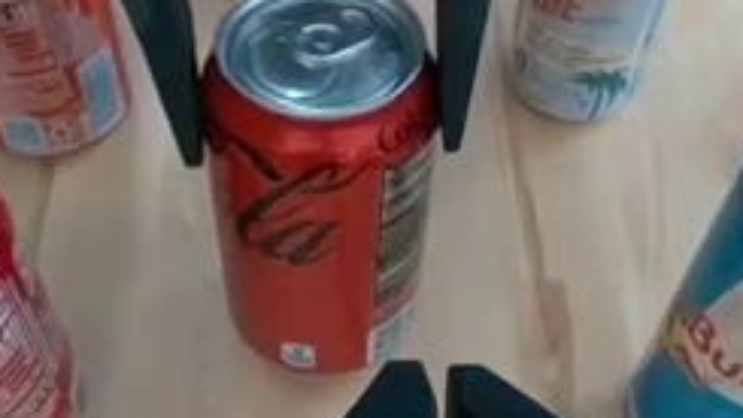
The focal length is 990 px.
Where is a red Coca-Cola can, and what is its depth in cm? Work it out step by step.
Position in the image: (319, 165)
Endpoints: (212, 182), (430, 165)
Size in the image = √((430 − 212)² + (182 − 165)²) = 219 px
Physical size ≈ 5.8 cm
Depth = focal length × physical size / size in the image = 990 × 5.8 / 219 = 26.2 cm
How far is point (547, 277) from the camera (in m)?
0.37
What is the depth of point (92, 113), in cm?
38.4
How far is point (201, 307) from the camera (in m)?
0.36
